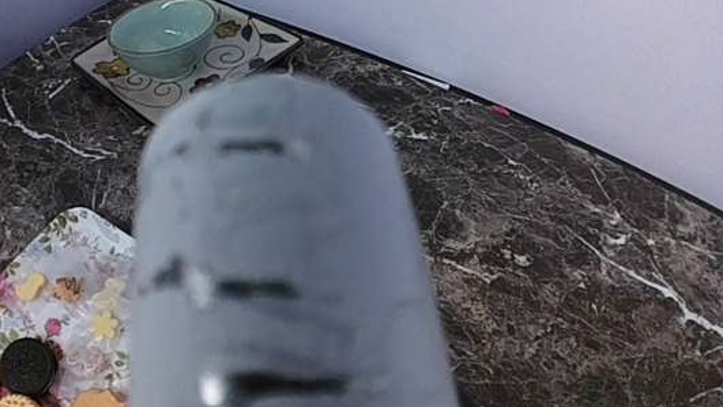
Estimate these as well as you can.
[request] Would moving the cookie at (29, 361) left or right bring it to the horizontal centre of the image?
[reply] Right.
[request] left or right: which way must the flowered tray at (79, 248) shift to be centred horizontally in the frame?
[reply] Right.
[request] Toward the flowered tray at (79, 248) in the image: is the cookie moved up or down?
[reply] Up.
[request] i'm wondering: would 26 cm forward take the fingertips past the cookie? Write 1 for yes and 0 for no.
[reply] 1
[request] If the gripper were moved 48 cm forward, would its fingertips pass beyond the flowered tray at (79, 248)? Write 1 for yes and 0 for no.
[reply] 1
